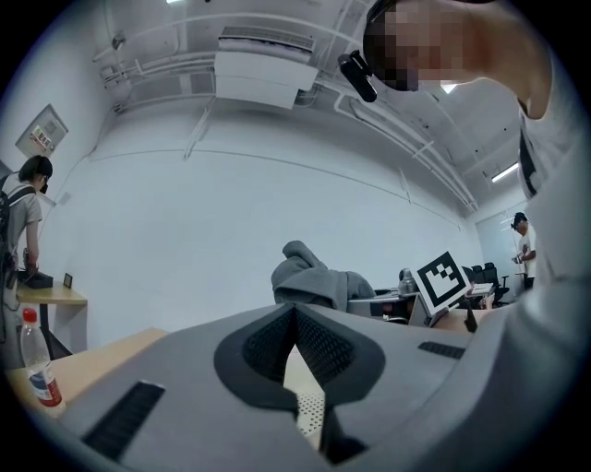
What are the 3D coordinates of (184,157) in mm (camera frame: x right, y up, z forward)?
(-981, 695, 940)

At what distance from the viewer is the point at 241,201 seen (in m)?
0.980

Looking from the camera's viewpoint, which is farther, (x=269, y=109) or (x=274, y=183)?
(x=269, y=109)

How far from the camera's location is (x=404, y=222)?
1.462 m

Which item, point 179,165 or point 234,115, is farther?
point 234,115

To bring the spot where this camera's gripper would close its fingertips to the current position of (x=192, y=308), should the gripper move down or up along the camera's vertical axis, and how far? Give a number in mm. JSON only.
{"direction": "down", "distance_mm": 398}

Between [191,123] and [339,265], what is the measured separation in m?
2.070

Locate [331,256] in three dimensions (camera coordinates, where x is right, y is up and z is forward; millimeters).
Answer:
(279, -163, 1046)

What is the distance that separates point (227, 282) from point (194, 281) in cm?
21.7

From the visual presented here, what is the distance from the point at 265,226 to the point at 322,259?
484 mm

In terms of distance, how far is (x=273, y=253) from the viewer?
93.3 centimetres

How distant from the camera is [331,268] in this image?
1.018m

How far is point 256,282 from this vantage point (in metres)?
0.849

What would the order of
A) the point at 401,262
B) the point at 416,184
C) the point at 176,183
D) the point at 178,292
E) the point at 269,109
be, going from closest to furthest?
1. the point at 178,292
2. the point at 176,183
3. the point at 401,262
4. the point at 269,109
5. the point at 416,184

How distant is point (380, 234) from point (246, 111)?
2156 millimetres

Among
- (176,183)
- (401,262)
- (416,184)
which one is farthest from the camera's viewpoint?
(416,184)

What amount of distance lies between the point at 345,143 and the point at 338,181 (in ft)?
2.643

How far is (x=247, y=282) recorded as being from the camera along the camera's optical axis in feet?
2.734

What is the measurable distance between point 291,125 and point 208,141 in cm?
97.7

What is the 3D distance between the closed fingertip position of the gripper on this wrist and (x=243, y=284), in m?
0.829

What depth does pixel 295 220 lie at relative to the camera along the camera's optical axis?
1053mm

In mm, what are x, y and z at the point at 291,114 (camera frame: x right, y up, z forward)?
(-58, 1649, 1545)

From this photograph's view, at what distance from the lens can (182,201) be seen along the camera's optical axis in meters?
0.852

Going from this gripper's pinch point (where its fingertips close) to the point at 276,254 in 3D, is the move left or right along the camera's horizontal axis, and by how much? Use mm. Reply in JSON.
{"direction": "left", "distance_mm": 138}

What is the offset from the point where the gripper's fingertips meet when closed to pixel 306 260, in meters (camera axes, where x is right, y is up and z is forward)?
(0.010, 0.010, 0.128)

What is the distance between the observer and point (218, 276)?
0.795 meters

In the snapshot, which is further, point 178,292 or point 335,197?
point 335,197
